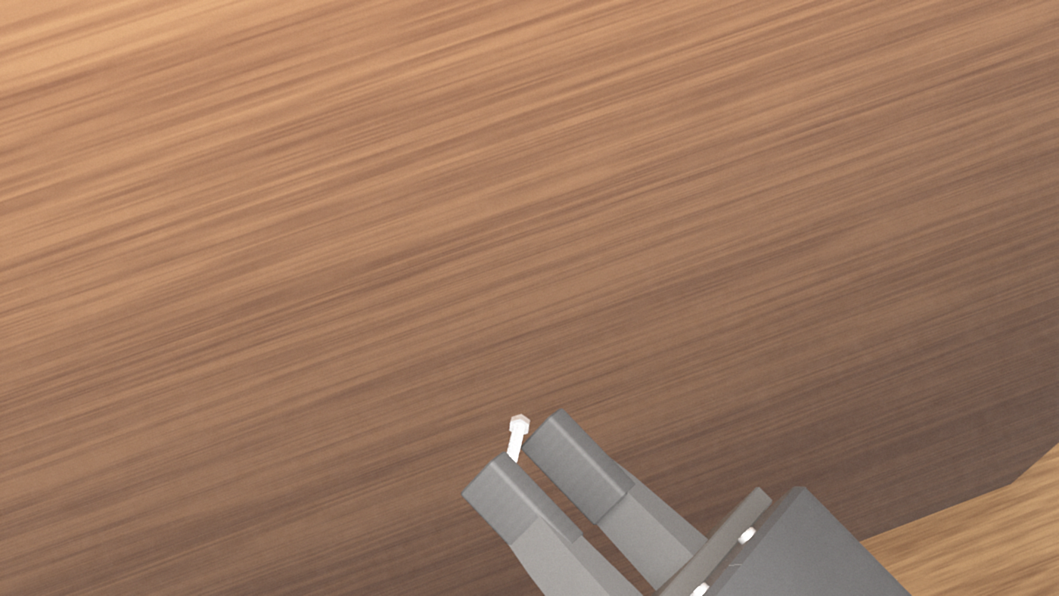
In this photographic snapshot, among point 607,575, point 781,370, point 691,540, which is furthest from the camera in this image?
point 781,370

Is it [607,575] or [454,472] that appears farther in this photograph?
[454,472]

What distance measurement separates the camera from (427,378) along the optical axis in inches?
25.18

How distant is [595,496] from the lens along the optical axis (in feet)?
1.424

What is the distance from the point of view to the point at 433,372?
636mm

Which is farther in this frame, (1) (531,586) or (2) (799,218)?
(1) (531,586)

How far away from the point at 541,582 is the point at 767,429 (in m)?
0.559

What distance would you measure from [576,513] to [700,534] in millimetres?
531

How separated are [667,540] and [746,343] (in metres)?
0.340

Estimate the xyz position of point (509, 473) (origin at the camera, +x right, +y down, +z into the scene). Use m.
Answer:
(-0.005, 0.041, 0.406)

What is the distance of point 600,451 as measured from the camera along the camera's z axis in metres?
0.437

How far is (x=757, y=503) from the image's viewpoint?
45.9 cm

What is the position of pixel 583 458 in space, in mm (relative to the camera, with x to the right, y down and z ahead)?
(14, 40, 433)

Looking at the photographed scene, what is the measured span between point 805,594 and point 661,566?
0.136 ft

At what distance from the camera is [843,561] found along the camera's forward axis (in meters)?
0.429

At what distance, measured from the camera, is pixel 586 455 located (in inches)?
17.02

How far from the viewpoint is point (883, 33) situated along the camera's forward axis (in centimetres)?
50.0
